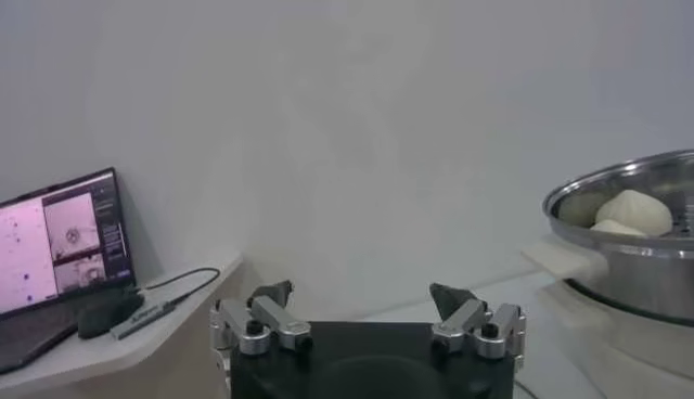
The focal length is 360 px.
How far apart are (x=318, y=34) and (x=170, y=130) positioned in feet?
1.178

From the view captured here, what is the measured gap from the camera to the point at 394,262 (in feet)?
2.391

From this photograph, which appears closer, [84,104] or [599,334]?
[599,334]

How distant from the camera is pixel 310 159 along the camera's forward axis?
711 millimetres

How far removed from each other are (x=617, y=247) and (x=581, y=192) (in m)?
0.189

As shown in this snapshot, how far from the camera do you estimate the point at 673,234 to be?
432mm

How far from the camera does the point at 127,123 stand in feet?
2.435

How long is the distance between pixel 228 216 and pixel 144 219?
193 mm

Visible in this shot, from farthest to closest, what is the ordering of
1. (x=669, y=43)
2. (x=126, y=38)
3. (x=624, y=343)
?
(x=126, y=38), (x=669, y=43), (x=624, y=343)

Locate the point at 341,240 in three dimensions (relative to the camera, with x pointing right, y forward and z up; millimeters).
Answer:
(-15, 733, -80)

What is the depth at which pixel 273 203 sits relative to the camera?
73.4 centimetres

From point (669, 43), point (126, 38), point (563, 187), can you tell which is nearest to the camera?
point (563, 187)

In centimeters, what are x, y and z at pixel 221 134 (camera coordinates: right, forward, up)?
(-25.8, 72.3, 13.4)

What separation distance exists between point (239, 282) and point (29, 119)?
0.576 meters

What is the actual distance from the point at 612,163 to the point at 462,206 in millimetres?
275

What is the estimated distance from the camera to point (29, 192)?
0.787 metres

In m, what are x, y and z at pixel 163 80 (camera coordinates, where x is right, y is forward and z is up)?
(-0.376, 0.718, 0.243)

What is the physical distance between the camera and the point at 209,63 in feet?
2.300

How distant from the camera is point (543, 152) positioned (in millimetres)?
657

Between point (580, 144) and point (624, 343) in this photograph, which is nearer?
point (624, 343)

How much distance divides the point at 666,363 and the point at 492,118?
452 mm

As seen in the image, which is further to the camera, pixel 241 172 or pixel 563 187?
pixel 241 172

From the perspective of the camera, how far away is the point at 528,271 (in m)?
0.696
